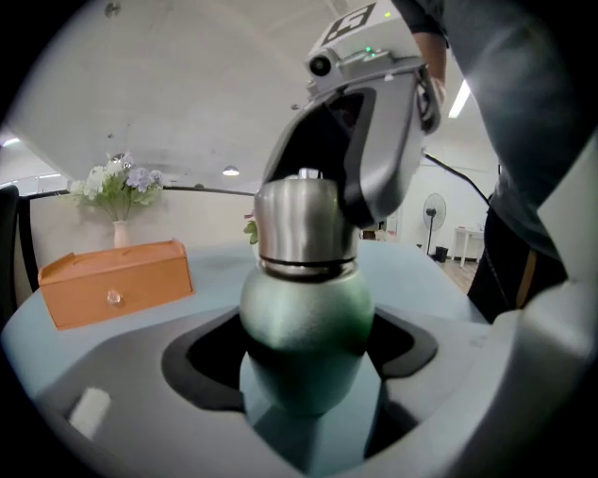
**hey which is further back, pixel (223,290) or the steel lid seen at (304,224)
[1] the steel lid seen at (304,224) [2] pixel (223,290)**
[2]

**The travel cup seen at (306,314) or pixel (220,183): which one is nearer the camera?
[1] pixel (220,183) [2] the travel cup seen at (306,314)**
[2]

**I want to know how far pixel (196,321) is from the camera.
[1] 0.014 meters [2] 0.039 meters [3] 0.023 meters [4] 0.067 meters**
[4]

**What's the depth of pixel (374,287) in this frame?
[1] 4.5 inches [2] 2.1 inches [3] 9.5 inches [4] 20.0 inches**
[3]

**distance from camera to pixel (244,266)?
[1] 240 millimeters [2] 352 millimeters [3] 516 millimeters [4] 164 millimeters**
[2]

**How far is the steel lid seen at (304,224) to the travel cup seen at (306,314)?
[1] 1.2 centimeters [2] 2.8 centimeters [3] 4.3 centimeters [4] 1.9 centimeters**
[3]

